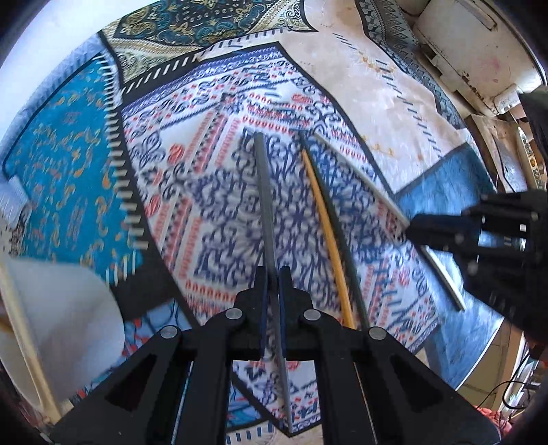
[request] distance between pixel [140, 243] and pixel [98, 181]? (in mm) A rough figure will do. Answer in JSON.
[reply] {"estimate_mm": 69}
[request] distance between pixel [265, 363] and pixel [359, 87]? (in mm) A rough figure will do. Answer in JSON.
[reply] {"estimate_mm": 249}
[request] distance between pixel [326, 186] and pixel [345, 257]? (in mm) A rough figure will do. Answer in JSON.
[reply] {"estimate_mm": 51}
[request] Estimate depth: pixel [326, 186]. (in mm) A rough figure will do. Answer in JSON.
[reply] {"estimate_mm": 143}
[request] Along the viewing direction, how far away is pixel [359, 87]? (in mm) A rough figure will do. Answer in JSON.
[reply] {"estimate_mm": 166}
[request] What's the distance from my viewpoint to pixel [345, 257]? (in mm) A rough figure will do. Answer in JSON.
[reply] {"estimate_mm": 136}
